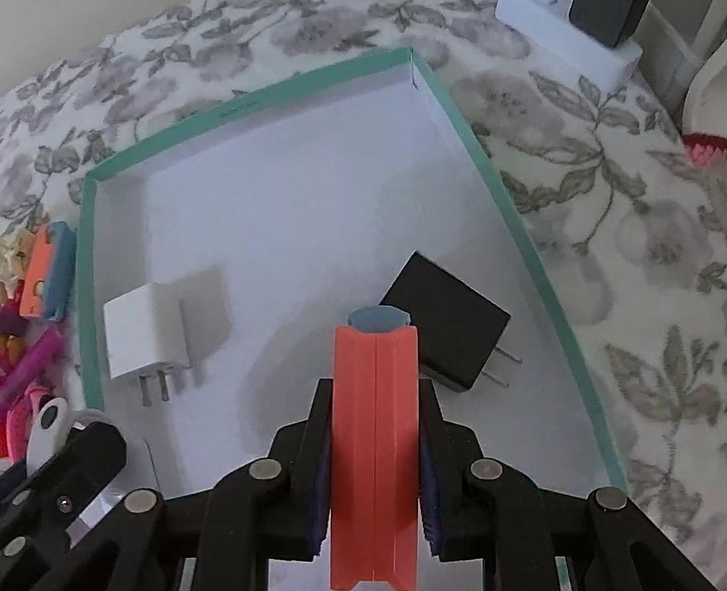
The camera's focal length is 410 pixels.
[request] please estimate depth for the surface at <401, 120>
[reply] 23.8 cm
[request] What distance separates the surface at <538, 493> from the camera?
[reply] 7.0 cm
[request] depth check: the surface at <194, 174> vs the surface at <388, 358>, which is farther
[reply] the surface at <194, 174>
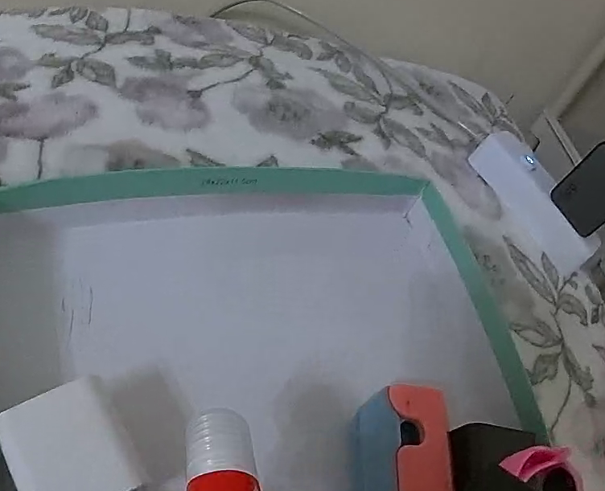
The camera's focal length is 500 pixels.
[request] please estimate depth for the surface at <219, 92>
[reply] 31.7 cm
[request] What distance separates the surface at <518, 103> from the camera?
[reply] 54.6 cm
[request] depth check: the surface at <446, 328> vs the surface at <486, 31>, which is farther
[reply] the surface at <486, 31>
